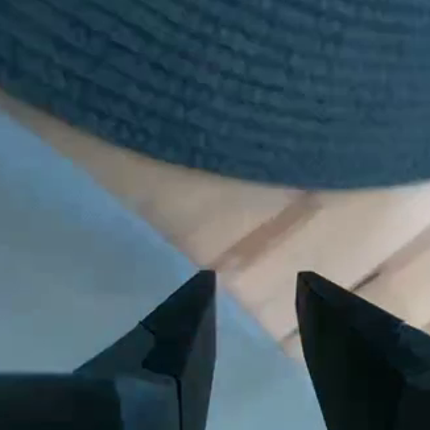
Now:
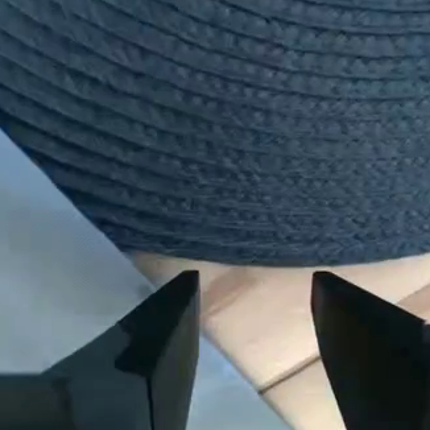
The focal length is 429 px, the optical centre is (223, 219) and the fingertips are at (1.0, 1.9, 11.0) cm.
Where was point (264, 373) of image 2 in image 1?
[282, 327]
